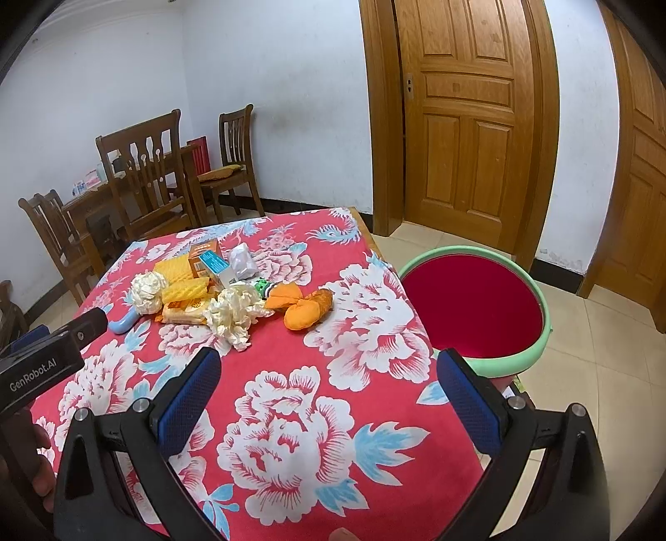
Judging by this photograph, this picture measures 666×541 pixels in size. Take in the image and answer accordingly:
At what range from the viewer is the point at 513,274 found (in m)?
0.338

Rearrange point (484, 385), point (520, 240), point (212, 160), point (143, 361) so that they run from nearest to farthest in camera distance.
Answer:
point (484, 385) → point (143, 361) → point (520, 240) → point (212, 160)

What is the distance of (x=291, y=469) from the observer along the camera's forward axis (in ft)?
0.473

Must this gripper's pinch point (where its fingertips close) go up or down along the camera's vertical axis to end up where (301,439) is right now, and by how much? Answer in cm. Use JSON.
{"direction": "down", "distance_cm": 8.7}

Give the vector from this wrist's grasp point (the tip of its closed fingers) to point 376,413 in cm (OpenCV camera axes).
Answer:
(3.5, 7.2, 4.9)

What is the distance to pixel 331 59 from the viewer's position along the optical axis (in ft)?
3.530

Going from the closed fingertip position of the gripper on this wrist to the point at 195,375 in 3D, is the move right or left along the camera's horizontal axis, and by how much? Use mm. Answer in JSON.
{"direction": "left", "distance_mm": 53}

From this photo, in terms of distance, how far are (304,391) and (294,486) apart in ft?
0.276

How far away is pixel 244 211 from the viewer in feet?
7.033

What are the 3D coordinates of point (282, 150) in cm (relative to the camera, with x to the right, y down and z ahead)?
(-34.8, -89.8, 165.0)

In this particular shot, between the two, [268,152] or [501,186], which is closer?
[501,186]

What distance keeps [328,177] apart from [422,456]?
1.631m

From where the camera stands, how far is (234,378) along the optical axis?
0.213m

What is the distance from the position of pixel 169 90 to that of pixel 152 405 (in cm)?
302.2

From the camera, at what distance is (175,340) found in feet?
0.835

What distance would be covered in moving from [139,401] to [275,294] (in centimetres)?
21.3

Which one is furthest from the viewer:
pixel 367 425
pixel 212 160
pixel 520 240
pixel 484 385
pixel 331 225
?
pixel 212 160

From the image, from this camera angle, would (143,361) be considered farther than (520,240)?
No

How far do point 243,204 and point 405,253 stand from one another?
60.38 inches

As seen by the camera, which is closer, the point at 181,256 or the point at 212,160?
the point at 181,256

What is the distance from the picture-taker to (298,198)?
71.46 inches

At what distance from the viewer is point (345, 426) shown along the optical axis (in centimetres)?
17.2

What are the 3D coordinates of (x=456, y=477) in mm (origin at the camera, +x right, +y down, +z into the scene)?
(90, 143, 123)

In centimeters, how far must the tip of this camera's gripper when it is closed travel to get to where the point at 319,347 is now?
11.5

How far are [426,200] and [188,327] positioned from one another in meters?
1.567

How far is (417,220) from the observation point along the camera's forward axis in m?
1.624

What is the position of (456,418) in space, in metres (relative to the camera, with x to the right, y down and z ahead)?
(0.100, 0.113, 0.163)
